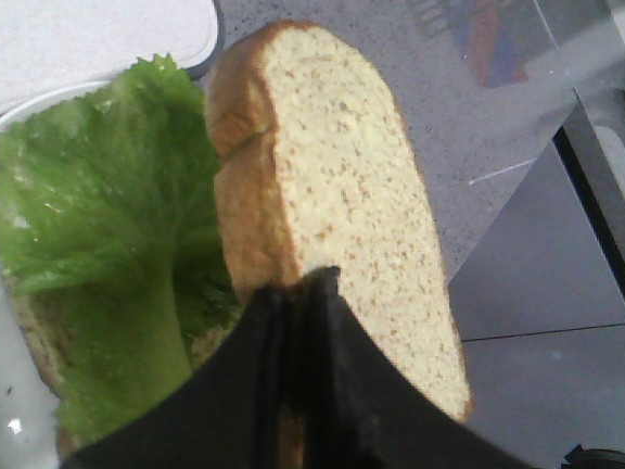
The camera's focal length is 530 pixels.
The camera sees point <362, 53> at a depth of 0.399 metres.
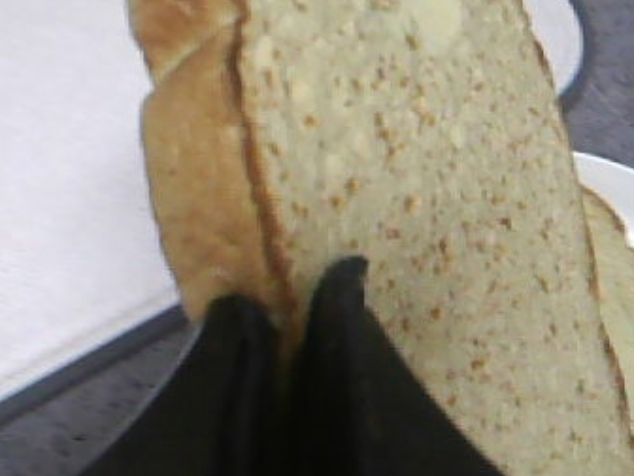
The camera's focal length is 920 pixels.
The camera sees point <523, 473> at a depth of 0.162 metres.
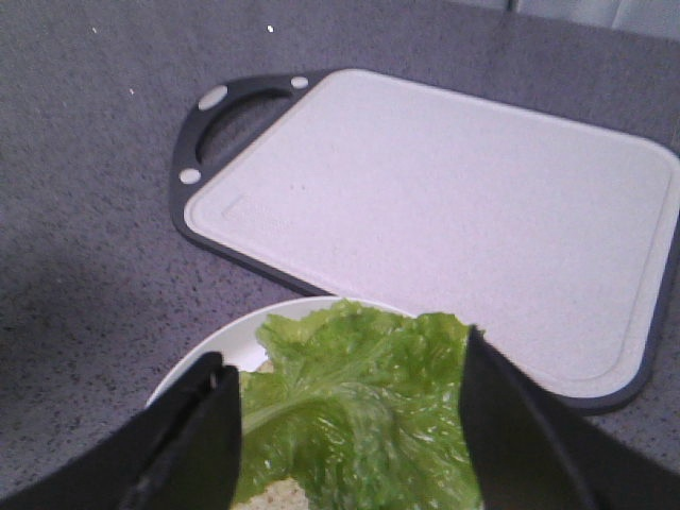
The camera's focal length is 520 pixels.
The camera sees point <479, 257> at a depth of 0.331 metres.
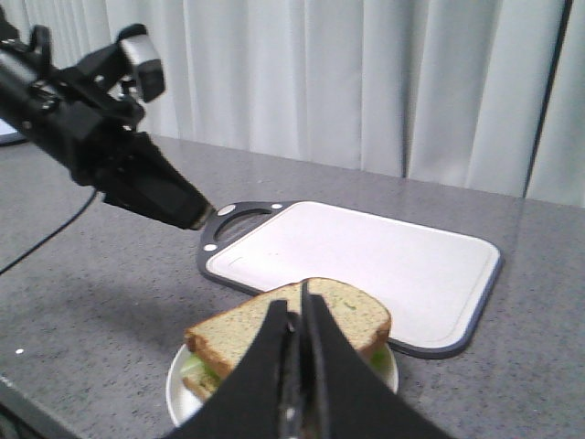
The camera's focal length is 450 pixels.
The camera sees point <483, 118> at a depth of 0.706 metres.
